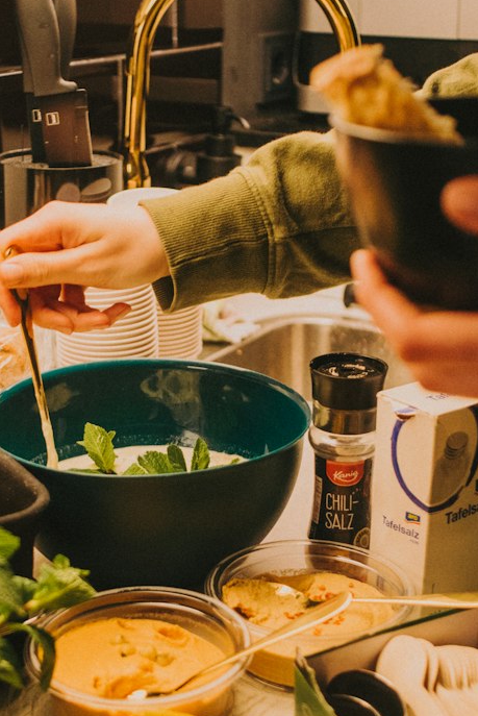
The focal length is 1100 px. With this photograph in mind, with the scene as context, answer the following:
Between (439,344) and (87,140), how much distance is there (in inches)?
40.9

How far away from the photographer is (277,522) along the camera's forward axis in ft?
3.79

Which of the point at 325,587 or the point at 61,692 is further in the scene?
the point at 325,587

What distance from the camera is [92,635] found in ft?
2.91

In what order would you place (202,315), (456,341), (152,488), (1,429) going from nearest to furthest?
(456,341), (152,488), (1,429), (202,315)

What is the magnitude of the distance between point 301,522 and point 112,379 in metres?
0.26

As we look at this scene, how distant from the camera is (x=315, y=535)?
112 centimetres

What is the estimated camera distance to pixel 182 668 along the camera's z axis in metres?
0.86

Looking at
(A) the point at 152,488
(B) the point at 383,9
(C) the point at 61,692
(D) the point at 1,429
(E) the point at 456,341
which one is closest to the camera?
(E) the point at 456,341

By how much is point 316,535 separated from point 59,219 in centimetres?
43

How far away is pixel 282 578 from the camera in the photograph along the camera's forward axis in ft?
3.35

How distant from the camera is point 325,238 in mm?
1223

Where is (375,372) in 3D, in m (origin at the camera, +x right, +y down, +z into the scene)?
(0.13, 0.01, 1.10)

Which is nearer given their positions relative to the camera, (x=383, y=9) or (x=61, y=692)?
(x=61, y=692)

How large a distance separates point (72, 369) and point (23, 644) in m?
0.38

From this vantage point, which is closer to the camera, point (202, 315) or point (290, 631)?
point (290, 631)

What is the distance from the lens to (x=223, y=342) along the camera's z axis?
1.78 metres

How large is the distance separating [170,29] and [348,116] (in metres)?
1.74

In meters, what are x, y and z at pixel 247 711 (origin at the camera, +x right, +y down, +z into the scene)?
(0.01, 0.29, 0.89)

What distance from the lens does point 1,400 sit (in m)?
1.11

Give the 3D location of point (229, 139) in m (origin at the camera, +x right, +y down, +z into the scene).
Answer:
(-0.02, -0.42, 2.15)

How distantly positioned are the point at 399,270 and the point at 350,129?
0.09 m

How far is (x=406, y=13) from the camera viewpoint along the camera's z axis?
2.31 metres
